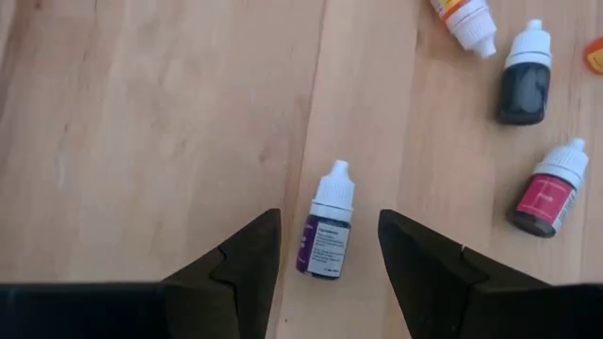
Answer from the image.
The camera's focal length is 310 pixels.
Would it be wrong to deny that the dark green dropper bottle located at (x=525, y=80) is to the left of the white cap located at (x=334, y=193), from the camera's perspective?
no
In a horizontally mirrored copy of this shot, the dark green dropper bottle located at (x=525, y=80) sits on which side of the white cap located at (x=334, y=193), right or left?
left
